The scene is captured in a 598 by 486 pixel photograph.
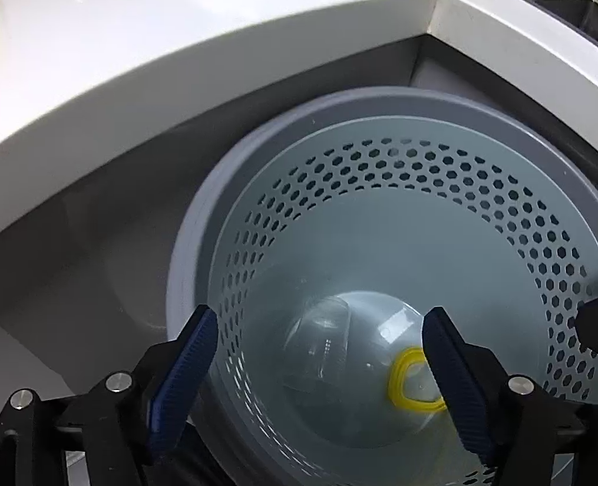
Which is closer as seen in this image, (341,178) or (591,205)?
(591,205)

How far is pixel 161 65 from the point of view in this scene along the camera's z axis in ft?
0.400

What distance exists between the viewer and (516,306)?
0.262 metres

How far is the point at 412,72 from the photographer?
0.269 meters

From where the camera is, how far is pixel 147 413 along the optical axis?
0.225ft

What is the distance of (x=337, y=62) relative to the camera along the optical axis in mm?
198

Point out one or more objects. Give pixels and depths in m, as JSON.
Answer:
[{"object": "grey perforated bin", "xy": [545, 202], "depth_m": 0.215}]

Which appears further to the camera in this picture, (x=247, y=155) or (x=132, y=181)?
(x=247, y=155)

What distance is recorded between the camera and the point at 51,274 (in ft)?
0.524

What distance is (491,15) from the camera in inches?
6.70

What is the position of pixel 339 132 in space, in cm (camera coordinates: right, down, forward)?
(2.6, -7.1, 22.5)

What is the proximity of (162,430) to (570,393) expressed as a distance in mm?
236

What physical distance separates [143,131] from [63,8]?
0.138 meters

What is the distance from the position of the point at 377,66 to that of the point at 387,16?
0.051 metres

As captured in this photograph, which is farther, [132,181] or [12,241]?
[132,181]

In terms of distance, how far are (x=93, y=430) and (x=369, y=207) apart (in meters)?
0.267

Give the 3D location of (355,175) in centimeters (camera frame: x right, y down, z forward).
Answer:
(4.2, -5.1, 26.5)

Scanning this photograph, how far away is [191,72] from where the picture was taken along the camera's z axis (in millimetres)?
134
